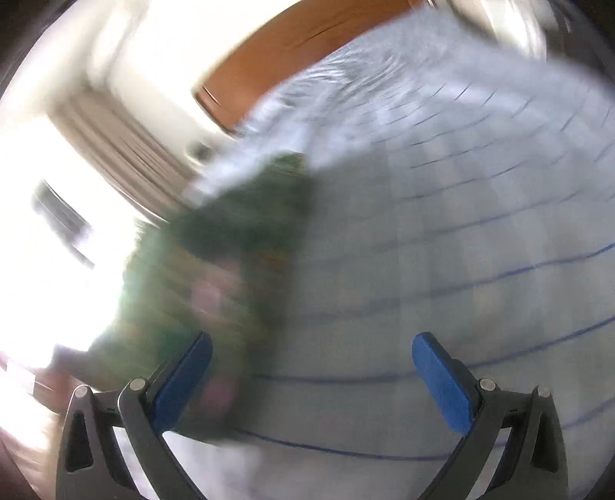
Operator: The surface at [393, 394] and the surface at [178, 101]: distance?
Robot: Around 231.4 centimeters.
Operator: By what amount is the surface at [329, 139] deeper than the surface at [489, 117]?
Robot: by 25.0 centimeters
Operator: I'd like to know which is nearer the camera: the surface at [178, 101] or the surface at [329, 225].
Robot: Looks like the surface at [329, 225].
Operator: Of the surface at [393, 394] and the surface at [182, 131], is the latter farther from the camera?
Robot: yes
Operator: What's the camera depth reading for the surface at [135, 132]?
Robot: The surface at [135, 132] sits about 153.0 centimeters away.
